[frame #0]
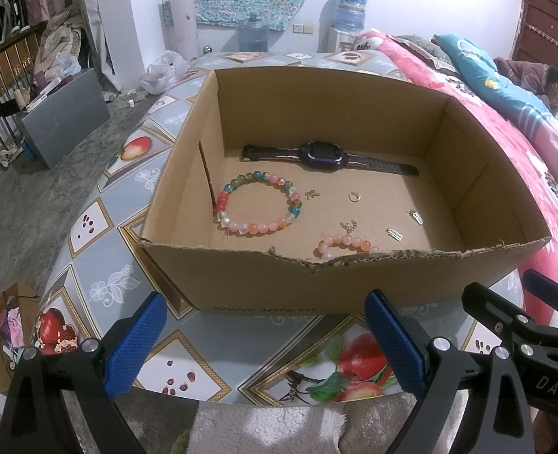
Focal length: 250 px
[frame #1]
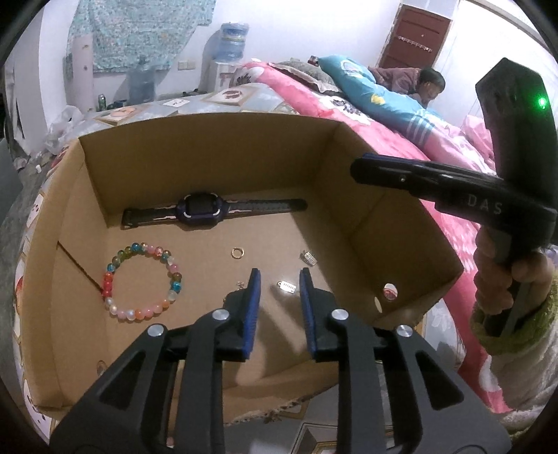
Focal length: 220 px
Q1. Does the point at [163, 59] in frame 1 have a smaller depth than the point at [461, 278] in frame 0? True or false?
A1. false

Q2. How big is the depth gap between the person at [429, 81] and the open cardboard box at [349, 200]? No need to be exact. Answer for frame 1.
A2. 73cm

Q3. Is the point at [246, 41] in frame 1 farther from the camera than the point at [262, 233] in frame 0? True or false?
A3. true

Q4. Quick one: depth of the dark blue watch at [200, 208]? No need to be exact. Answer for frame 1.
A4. 22cm

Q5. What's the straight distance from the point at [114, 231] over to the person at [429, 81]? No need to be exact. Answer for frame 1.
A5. 175cm

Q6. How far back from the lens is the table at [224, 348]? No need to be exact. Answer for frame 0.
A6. 17cm

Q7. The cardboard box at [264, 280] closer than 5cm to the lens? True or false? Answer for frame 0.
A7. false

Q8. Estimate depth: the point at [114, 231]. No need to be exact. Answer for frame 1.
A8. 19cm

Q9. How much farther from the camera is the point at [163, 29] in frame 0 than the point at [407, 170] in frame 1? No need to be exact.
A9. 128cm

